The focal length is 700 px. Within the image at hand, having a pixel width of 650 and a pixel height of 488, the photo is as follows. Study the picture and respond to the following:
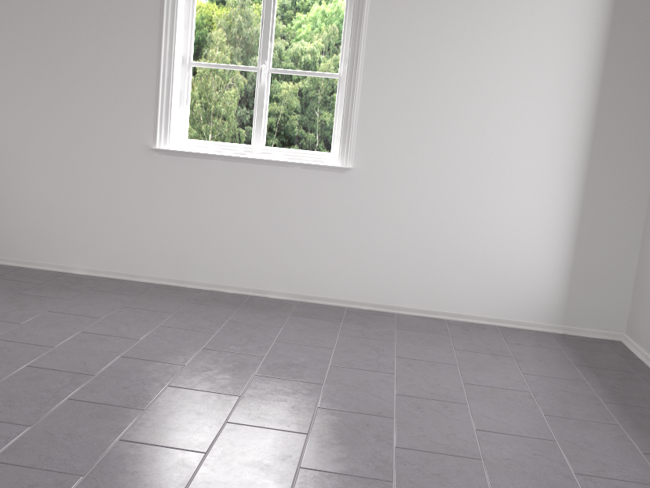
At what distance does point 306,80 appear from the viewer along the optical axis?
14.2ft

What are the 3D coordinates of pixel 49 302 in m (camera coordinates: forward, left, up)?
(3.77, 1.51, -0.32)

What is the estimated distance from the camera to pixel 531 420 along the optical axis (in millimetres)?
2820

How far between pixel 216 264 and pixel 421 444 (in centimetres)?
221

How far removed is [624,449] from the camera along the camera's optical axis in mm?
2645

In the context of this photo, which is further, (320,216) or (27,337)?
(320,216)

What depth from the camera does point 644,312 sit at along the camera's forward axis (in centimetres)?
390

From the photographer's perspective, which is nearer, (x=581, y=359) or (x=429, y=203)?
(x=581, y=359)

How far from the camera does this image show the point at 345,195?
4.21 meters

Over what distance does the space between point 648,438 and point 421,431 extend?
917mm

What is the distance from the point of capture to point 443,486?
2.22 meters

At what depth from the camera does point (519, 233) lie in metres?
4.14

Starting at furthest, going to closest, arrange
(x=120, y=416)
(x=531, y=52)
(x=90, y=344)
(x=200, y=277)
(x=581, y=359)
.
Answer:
(x=200, y=277)
(x=531, y=52)
(x=581, y=359)
(x=90, y=344)
(x=120, y=416)

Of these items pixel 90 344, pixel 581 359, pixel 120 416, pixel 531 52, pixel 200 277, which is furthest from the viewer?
pixel 200 277

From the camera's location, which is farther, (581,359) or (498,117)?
(498,117)

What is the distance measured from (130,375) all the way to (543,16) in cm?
293

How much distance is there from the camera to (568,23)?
3.94 meters

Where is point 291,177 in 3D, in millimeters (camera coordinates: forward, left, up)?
(4230, 204, 402)

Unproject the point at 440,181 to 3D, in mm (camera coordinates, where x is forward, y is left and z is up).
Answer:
(4143, -683, 372)

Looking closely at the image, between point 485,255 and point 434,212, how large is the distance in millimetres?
397

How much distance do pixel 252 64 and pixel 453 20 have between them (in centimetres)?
125

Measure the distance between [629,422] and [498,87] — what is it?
6.52ft

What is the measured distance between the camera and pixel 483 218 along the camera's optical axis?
4.15 meters
